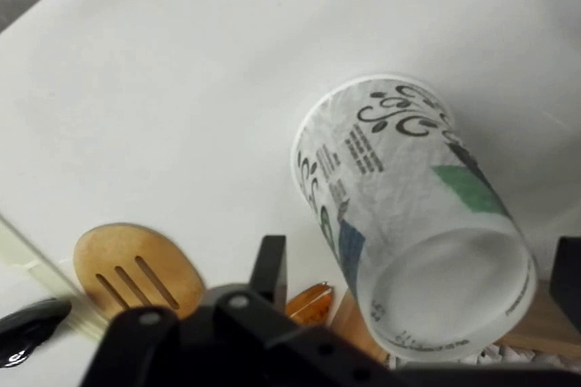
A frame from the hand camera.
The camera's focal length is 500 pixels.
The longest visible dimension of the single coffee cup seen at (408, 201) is 133 millimeters.
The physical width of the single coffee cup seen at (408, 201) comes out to 64 millimeters.
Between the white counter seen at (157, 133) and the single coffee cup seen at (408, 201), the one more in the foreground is the single coffee cup.
